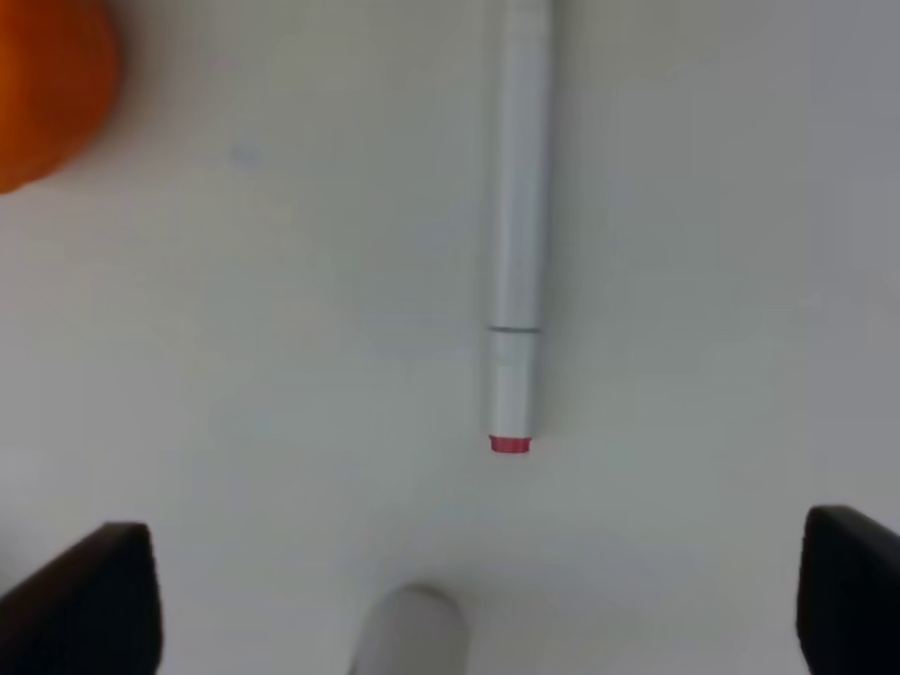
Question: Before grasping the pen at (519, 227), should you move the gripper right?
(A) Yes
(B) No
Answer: A

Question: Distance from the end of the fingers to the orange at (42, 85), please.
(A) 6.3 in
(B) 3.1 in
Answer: A

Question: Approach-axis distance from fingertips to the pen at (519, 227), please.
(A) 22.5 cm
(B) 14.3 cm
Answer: B

